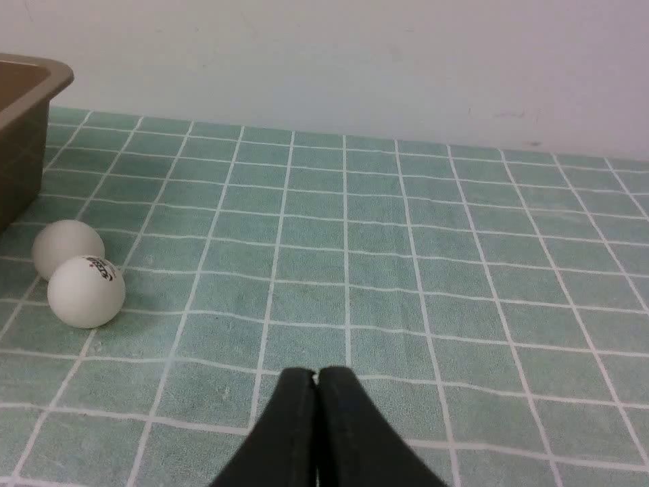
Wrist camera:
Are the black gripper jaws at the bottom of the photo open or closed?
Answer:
The gripper jaws are closed together.
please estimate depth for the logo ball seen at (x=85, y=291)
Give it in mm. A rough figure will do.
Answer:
323 millimeters
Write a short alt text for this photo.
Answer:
Two white balls sit beside a brown container on a green tiled surface, with a black gripper in the foreground.
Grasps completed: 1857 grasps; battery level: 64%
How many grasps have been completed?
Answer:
1857 grasps
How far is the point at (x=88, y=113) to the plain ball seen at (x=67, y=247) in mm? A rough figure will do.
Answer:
276 millimeters
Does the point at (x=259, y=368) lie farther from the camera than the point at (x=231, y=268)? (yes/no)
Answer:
no
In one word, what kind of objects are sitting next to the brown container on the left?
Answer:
Balls
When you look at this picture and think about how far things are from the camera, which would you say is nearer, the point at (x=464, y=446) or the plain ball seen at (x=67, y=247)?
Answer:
the point at (x=464, y=446)
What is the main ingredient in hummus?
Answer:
Chickpeas
